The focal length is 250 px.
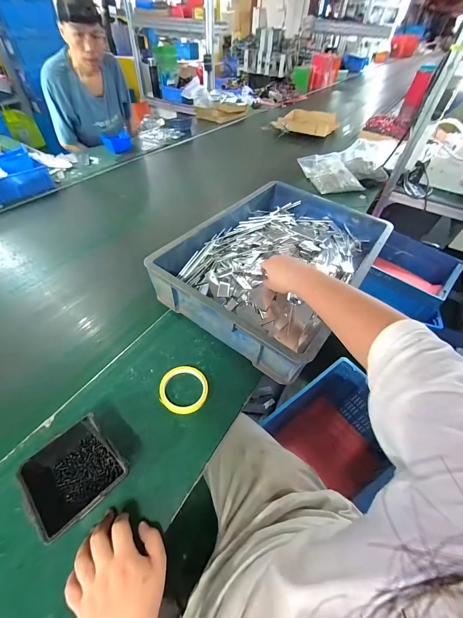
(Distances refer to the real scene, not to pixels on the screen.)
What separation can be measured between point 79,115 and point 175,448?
1.714 m

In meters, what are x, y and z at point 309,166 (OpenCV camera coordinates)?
(0.381, -0.695, 1.246)

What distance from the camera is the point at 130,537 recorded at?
1.147 feet

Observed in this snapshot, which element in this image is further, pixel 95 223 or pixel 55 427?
pixel 95 223

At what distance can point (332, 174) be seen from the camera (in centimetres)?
113.8

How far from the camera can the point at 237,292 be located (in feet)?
2.005

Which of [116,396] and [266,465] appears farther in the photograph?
[266,465]

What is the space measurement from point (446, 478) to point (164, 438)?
405 mm

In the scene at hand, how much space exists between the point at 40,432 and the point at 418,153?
1.653m

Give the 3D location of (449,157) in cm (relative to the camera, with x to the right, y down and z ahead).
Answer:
(97.1, -67.4, 113.4)

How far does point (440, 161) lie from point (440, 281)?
0.557m

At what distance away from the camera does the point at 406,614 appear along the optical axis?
0.581 feet

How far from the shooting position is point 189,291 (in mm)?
530

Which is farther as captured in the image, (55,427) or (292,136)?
(292,136)

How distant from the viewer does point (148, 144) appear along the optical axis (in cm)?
151.2

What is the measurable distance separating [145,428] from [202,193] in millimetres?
1434

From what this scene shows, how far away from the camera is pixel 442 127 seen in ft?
3.708

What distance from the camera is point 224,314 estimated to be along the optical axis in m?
0.496

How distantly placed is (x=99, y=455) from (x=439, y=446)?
0.480m

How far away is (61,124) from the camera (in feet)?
4.413

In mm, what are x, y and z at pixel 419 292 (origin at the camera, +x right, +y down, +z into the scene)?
(766, -69, 1041)

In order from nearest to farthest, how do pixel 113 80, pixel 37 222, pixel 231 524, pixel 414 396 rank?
pixel 414 396
pixel 231 524
pixel 37 222
pixel 113 80

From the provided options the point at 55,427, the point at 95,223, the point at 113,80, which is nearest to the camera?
the point at 55,427
